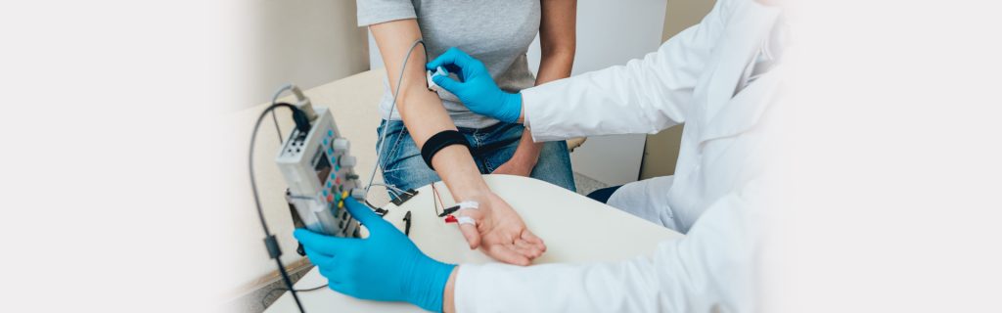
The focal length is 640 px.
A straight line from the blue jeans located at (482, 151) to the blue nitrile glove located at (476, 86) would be 0.2 m long.
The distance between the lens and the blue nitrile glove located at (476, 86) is 1.2 m.
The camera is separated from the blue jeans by 1.3 m.
